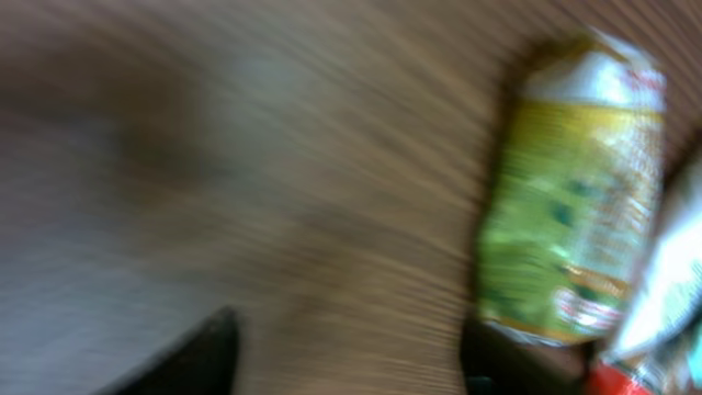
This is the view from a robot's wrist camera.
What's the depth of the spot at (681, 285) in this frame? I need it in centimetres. 22.6
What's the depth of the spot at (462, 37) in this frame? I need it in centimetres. 15.3
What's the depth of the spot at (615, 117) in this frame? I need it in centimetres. 14.6
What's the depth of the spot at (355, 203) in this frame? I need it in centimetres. 14.6
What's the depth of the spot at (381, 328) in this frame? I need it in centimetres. 16.6
